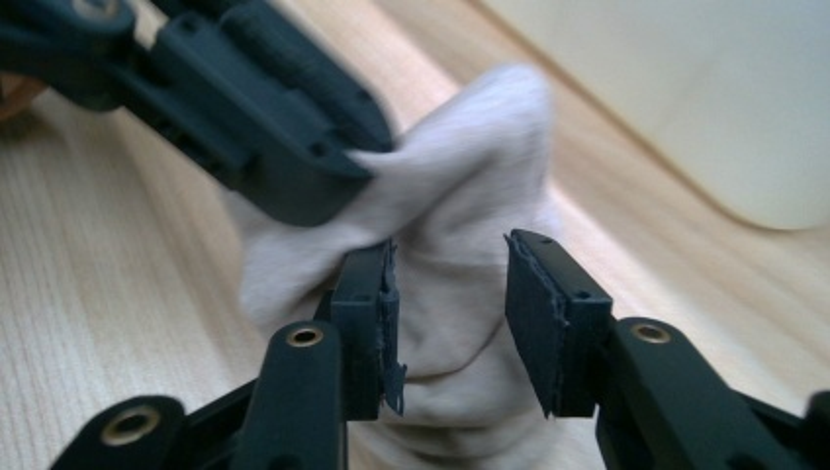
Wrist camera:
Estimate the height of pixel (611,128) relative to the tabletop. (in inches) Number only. 0.0
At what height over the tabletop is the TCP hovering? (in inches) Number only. 0.8
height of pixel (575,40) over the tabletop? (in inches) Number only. 0.8
